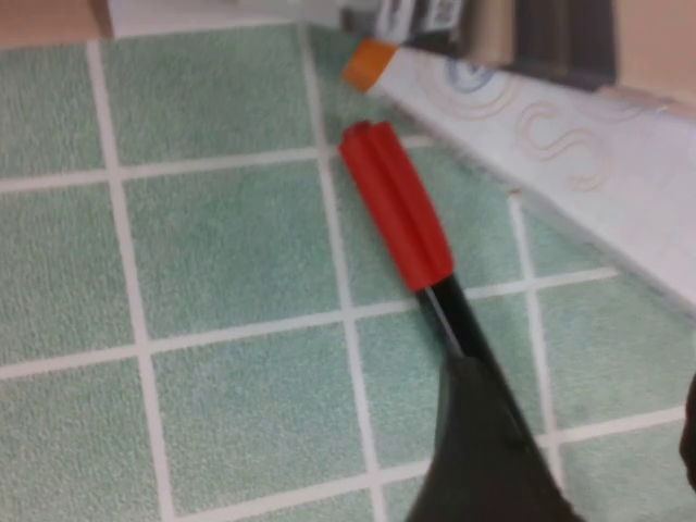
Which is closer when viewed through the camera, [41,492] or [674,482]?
[41,492]

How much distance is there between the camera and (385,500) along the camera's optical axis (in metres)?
0.148

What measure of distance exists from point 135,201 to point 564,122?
98mm

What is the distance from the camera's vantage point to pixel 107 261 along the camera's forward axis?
0.445 ft

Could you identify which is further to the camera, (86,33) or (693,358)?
(693,358)

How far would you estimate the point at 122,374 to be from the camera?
0.136m

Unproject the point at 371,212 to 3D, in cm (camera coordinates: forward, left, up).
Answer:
(14.5, -0.7, 1.3)

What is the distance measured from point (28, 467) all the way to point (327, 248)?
75 millimetres

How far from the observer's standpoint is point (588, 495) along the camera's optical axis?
15.8 cm

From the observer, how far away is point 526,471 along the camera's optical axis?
0.074 m

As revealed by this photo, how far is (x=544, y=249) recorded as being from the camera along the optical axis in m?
0.159

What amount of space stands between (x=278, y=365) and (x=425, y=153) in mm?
59

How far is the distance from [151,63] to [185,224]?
0.112 ft

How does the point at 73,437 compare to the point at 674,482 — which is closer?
the point at 73,437

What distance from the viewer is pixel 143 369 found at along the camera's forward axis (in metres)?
0.137

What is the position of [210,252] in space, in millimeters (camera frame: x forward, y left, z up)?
(140, 28, 4)

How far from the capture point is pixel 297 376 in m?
0.144

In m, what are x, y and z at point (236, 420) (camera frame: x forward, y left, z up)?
(0.141, 0.022, -0.032)

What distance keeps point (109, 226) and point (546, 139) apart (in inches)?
3.88

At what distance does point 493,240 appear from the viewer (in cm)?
15.6
